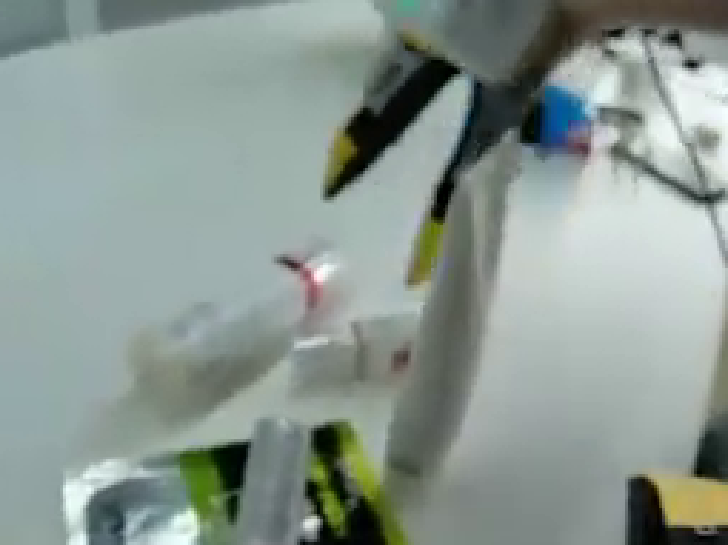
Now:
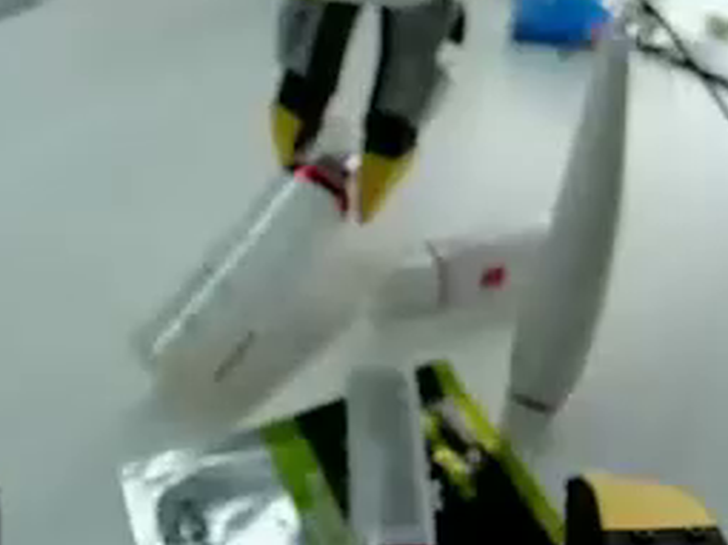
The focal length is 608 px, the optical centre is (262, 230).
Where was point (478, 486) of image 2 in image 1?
[350, 528]
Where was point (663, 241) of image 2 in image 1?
[579, 342]
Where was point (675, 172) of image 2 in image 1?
[611, 279]
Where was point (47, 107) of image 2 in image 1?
[55, 146]
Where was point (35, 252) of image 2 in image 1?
[24, 280]
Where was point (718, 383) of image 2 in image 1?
[595, 476]
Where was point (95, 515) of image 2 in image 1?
[38, 501]
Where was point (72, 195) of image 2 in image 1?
[64, 234]
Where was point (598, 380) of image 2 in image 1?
[479, 458]
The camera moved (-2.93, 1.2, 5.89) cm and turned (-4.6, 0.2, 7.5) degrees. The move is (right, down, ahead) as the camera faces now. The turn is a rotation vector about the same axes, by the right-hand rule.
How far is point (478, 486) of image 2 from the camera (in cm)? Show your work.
Match in image 1: (350, 528)
Lens distortion: too large to triangulate
Estimated depth ≈ 22.2 cm
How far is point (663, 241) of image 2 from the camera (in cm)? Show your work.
Match in image 1: (579, 342)
Lens distortion: too large to triangulate
Estimated depth ≈ 33.5 cm
